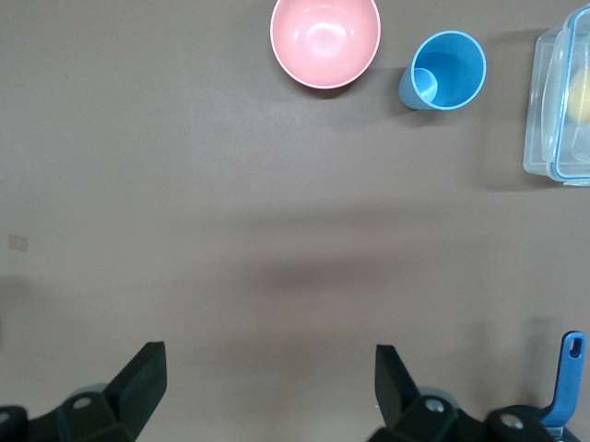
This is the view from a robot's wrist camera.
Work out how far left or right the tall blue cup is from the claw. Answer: right 20.5 cm
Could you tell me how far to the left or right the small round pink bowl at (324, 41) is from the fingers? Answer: right 5.1 cm
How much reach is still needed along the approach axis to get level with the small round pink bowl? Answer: 34.0 cm
